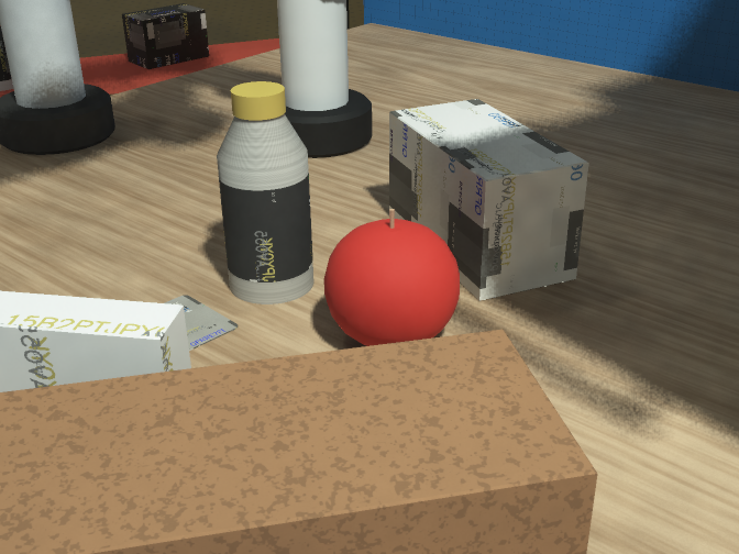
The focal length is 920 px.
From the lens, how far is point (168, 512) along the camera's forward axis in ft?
0.986

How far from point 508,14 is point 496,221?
0.593 metres

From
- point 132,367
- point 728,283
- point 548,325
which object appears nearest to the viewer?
point 132,367

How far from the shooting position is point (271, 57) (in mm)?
1044

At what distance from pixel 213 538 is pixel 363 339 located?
0.200 m

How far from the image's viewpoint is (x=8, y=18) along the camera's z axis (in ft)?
2.438

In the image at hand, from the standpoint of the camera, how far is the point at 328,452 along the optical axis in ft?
1.072

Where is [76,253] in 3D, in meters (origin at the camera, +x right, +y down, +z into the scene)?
(-0.195, -0.016, 0.612)

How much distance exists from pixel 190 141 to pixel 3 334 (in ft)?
1.410

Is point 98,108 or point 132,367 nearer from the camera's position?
point 132,367

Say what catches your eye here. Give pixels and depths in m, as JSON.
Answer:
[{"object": "box", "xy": [488, 195], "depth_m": 0.516}, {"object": "bottle", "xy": [265, 199], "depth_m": 0.516}]

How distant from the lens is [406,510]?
305 mm

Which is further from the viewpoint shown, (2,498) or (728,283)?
(728,283)

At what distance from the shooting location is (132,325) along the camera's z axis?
0.393 metres

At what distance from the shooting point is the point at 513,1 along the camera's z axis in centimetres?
103.9

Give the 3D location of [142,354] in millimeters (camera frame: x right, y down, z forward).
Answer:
(-97, 33, 389)

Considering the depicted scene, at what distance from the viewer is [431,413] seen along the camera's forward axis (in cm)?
34.6

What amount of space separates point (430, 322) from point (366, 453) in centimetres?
15.6
